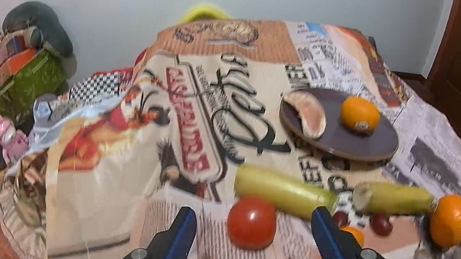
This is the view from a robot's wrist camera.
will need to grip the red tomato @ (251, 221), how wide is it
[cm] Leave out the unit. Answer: 4.2
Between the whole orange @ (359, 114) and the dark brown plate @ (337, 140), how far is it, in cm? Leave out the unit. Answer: 5.3
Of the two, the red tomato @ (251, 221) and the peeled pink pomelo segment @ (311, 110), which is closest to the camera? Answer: red tomato
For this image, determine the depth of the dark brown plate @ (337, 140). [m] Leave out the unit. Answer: 0.291
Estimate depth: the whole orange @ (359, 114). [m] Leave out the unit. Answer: 0.290
